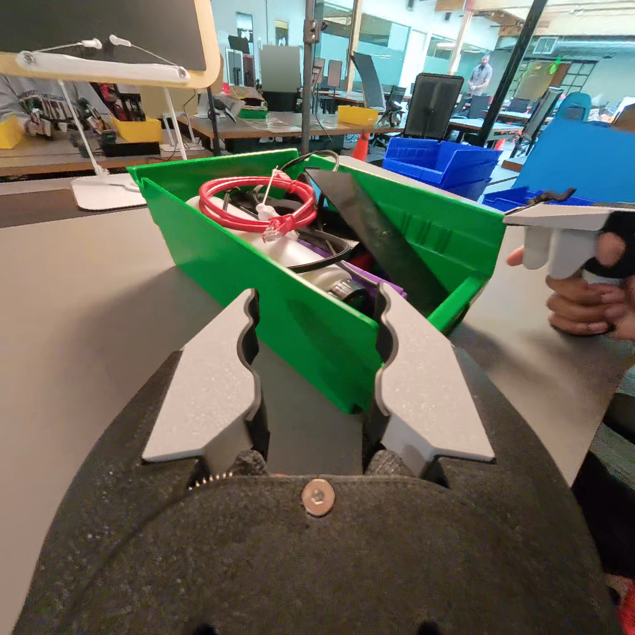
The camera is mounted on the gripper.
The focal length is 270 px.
For this image, determine the depth of the surface at [305, 592]. Use meters. -> 0.04 m
In terms of distance to the camera, which is greater: the surface at [557, 16] or the surface at [53, 5]? -> the surface at [557, 16]
Which is the more distant of the surface at [378, 163] and the surface at [268, 159]? -> the surface at [378, 163]
What depth does the camera see the surface at [212, 130] at? Use meters. -> 1.53 m
